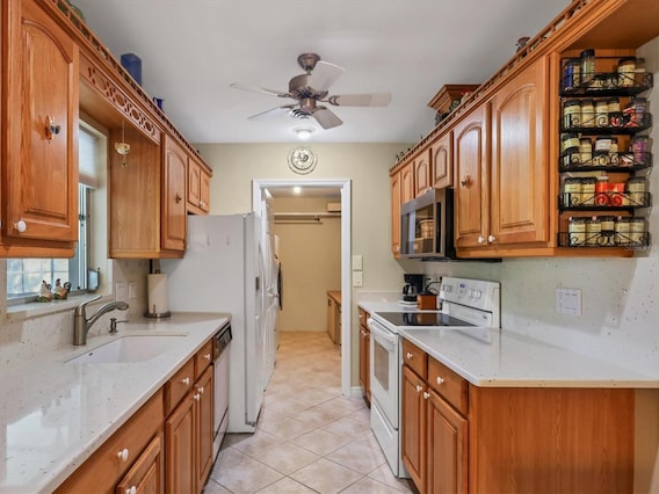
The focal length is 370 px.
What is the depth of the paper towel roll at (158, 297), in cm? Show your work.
Opposite edges: (157, 272), (158, 316)
Real span ≈ 31.8 cm
Span in pixels = sqrt((158 - 157)^2 + (316 - 272)^2) = 44 px
Depth = focal length * real span / span in pixels = 370 * 31.8 / 44 = 267.4 cm
